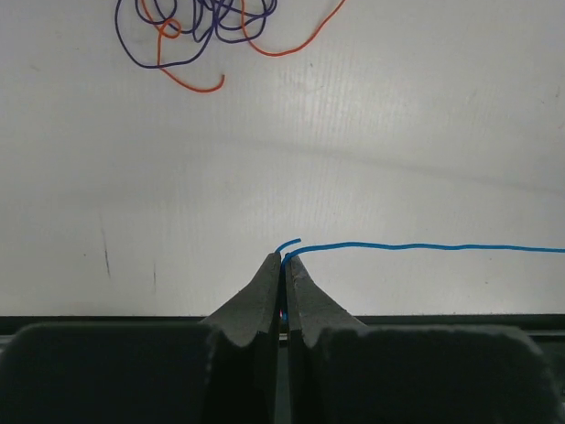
what is distance of pixel (207,50) to the camera
around 26.4 cm
Let me know the depth of pixel (129,69).
around 26.3 cm
Distance between pixel (46,267) and pixel (129,69) please
around 18.7 cm
Can you tell how far pixel (542,347) is from the camera?
around 41.4 cm
Camera-wise, pixel (481,279) or pixel (546,42), which is closer?
pixel (546,42)
what is distance of pixel (46,267) to the camera
around 31.4 cm
Pixel (151,303) is how far from the camera?
around 33.8 cm
Say how far pixel (151,303) is from pixel (542,347).
around 44.5 cm
